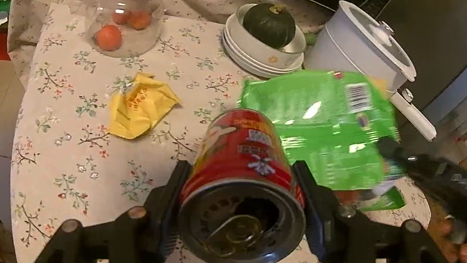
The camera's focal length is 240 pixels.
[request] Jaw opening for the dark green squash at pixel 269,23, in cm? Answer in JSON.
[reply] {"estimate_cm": 9.7}
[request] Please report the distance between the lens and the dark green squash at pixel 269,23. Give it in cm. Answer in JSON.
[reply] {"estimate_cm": 40.2}
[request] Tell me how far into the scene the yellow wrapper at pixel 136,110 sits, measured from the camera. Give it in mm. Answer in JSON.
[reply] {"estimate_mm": 274}
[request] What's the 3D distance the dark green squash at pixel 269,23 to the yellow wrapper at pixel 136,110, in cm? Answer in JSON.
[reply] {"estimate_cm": 26.8}
